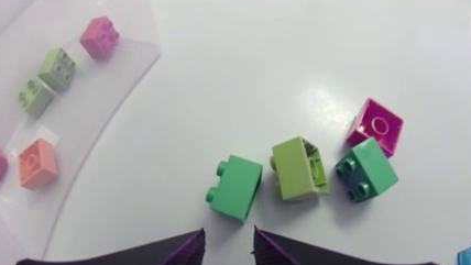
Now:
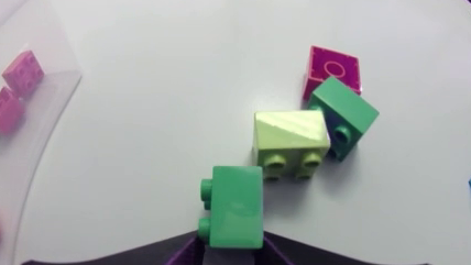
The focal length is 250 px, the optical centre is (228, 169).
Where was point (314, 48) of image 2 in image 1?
[370, 101]
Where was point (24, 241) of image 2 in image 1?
[80, 185]
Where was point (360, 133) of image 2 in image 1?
[376, 193]
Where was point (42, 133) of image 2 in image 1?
[115, 98]
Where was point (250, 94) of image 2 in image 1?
[305, 120]
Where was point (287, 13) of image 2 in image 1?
[360, 46]
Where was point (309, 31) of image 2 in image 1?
[374, 71]
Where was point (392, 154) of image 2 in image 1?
[401, 209]
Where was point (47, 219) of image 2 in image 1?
[108, 175]
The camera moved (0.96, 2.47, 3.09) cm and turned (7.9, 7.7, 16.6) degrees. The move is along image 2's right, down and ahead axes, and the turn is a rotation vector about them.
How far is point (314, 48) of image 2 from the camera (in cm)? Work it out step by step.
Same point in image 1: (370, 101)
Lens distortion: too large to triangulate
Depth ≈ 13.5 cm
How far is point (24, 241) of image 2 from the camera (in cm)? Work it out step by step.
Same point in image 1: (80, 185)
Lens distortion: too large to triangulate
Depth ≈ 11.9 cm
